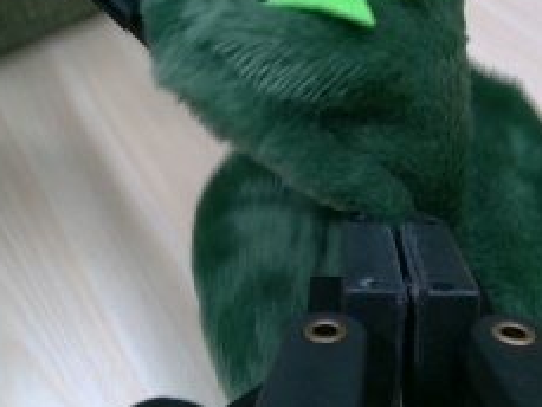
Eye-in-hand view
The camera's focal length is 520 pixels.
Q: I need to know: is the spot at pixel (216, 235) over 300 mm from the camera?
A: no
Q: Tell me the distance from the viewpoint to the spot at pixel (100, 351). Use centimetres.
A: 20.4 cm
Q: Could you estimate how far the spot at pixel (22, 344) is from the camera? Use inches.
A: 8.4 in
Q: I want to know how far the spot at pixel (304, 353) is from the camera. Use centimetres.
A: 6.4 cm
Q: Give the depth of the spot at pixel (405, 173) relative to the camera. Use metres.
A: 0.096 m
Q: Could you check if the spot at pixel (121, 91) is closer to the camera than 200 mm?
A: no
